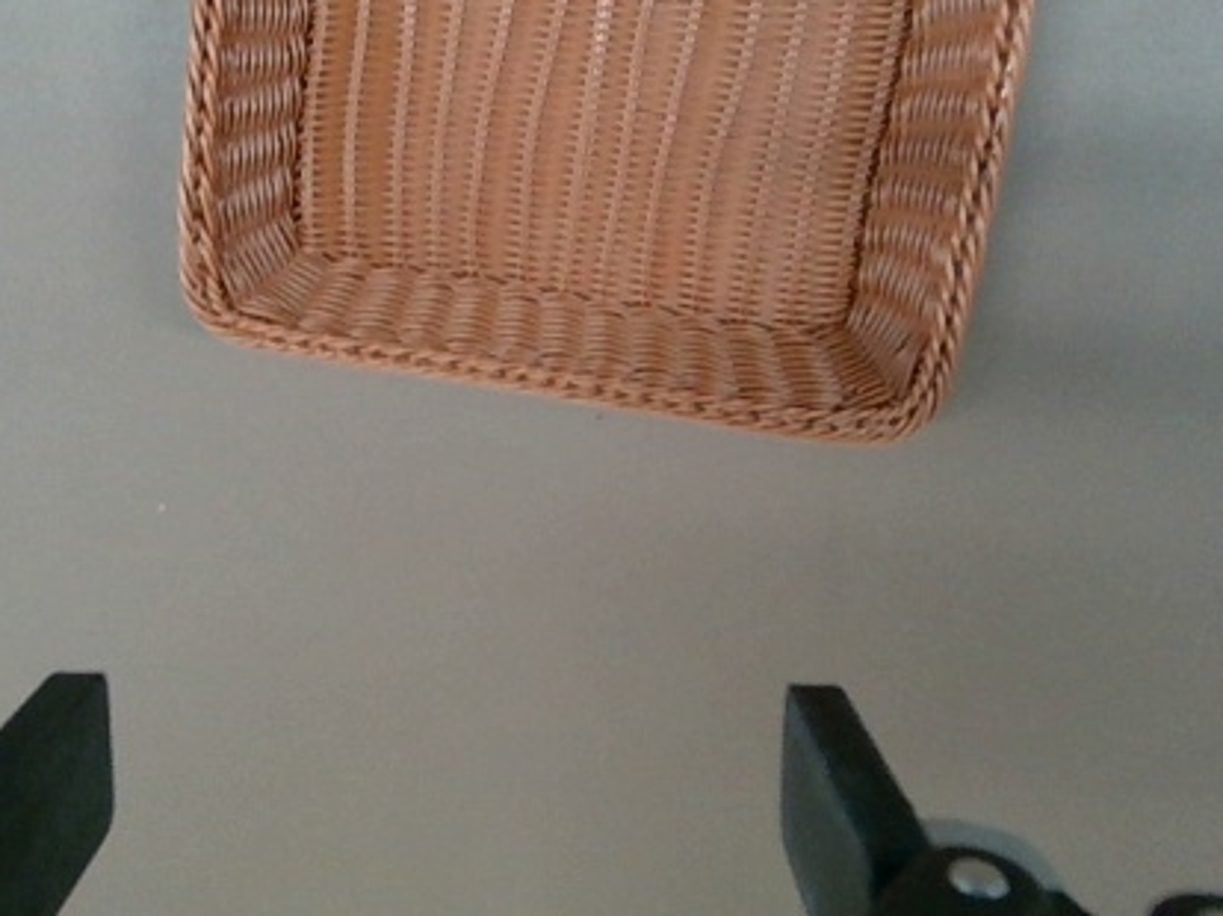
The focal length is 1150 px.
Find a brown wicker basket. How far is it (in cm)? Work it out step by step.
Position in the image: (607, 107)
Edges: (194, 51), (998, 164)
Size in pixels = √((998 - 194)² + (164 - 51)²) = 812 px
Actual size ≈ 34.2 cm
Distance = focal length × actual size / size in pixels = 1150 × 34.2 / 812 = 48.4 cm
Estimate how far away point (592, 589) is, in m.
0.595
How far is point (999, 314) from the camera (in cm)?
54.9
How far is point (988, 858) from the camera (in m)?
0.107
